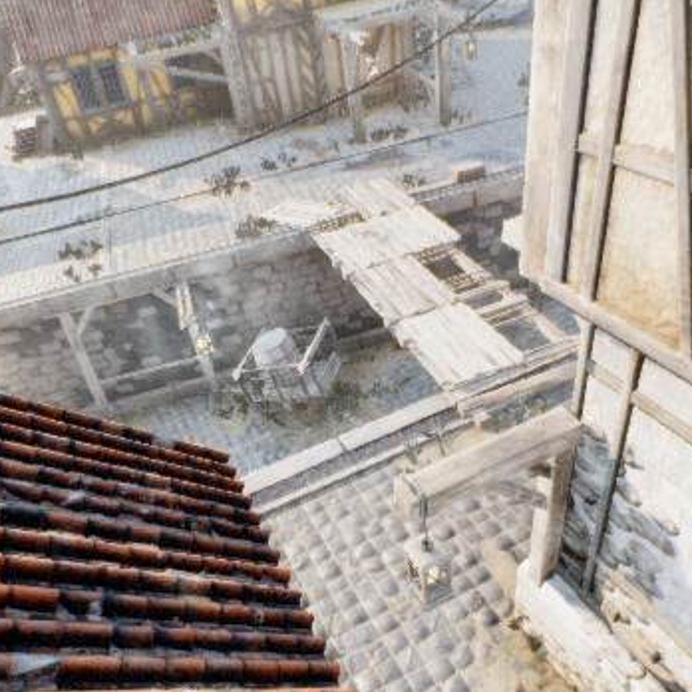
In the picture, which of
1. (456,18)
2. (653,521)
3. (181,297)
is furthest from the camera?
(456,18)

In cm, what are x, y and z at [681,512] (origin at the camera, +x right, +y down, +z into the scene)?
(226, 115, 427)

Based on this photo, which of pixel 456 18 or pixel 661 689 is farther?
pixel 456 18

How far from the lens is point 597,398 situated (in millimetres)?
4704

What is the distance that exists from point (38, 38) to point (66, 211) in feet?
23.7

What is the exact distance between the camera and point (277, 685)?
3105 mm

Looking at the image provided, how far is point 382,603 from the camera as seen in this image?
7.01m

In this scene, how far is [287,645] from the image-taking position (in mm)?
3377

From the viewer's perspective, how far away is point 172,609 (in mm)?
3114

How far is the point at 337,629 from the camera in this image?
680 centimetres

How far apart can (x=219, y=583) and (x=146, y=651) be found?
0.70m

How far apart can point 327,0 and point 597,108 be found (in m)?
19.9

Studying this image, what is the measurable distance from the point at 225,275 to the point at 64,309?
3761 millimetres

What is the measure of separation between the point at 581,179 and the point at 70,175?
68.7ft

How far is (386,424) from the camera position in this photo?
933 centimetres

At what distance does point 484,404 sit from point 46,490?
7019 millimetres

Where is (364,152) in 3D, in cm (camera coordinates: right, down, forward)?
(49, -543, 1926)

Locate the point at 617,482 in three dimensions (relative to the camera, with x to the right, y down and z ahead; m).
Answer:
(2.04, 1.06, 4.79)

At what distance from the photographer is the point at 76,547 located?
3.13m

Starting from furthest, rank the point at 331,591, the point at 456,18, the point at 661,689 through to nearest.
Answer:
the point at 456,18 → the point at 331,591 → the point at 661,689

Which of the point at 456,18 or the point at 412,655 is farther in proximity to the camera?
the point at 456,18

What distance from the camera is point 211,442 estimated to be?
14661 mm

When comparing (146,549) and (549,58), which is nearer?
(146,549)
